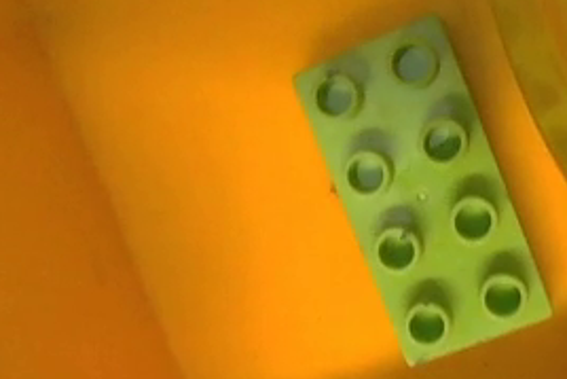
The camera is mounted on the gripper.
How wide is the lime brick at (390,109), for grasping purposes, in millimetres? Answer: approximately 31 mm
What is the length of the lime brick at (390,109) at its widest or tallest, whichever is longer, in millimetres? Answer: approximately 63 mm
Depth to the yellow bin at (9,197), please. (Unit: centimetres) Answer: approximately 15.1 cm
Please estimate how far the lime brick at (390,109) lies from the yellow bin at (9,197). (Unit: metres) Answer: approximately 0.074 m
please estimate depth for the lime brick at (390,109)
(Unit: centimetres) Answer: approximately 16.4 cm
